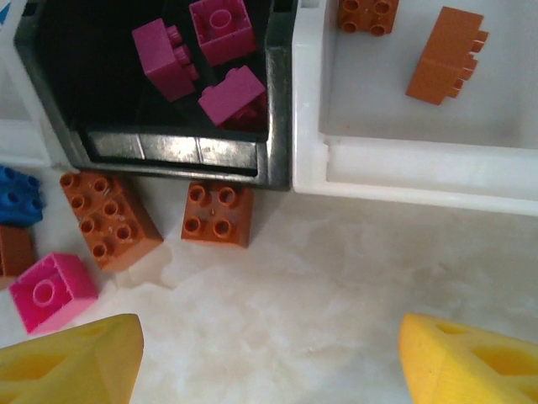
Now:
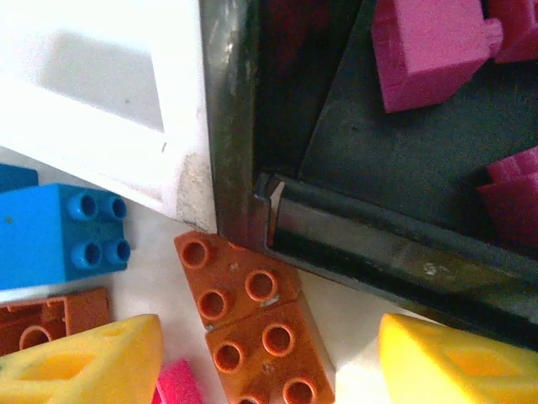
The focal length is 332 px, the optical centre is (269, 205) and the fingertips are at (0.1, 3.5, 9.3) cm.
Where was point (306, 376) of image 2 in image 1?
[125, 223]
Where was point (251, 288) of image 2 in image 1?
[96, 188]
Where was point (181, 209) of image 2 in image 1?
[52, 157]
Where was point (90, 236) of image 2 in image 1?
[11, 190]
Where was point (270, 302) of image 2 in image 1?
[106, 192]
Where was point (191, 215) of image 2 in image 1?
[57, 159]
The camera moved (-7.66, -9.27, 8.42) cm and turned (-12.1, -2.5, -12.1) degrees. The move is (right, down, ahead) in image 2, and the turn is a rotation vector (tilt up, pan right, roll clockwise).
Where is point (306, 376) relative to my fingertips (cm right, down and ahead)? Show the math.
Match in image 1: (125, 223)
Lens distortion: small
With the camera's turn undone = (125, 223) rotated by (12.1, 2.5, 12.1) degrees = (146, 124)
Disparity in y = 124 - 376 = -252 px
Pixels from centre = 124 - 205 = -81 px
Depth = (focal length * move down - pixels from centre * move ahead) / disparity = (332 * (-9.27) - (-81) * 8.42) / (-252) = (-3077.64 - (-682.02)) / (-252) = -2395.62 / (-252) = 9.5 cm
Right of the camera = (x - centre x) * depth / focal length = (306 - 269) * 9.5 / 332 = 1.1 cm
Down from the camera = (y - centre y) * depth / focal length = (376 - 205) * 9.5 / 332 = 4.9 cm
Offset = (right, down, depth) - fingertips = (1.1, 4.9, 9.5) - (0.1, 3.5, 9.3) = (1.0, 1.4, 0.2) cm
Between the fingers? maybe
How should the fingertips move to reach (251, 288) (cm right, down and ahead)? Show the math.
Match in image 1: (96, 188)
Lens distortion: small
With the camera's turn undone = (96, 188) rotated by (12.1, 2.5, 12.1) degrees = (122, 82)
Disparity in y = 82 - 288 = -206 px
Pixels from centre = 82 - 205 = -123 px
Depth = (focal length * move down - pixels from centre * move ahead) / disparity = (332 * (-9.27) - (-123) * 8.42) / (-206) = (-3077.64 - (-1035.66)) / (-206) = -2041.98 / (-206) = 9.9 cm
Right of the camera = (x - centre x) * depth / focal length = (251 - 269) * 9.9 / 332 = -0.5 cm
Down from the camera = (y - centre y) * depth / focal length = (288 - 205) * 9.9 / 332 = 2.5 cm
Offset = (right, down, depth) - fingertips = (-0.5, 2.5, 9.9) - (0.1, 3.5, 9.3) = (-0.6, -1.0, 0.6) cm
Between the fingers? maybe
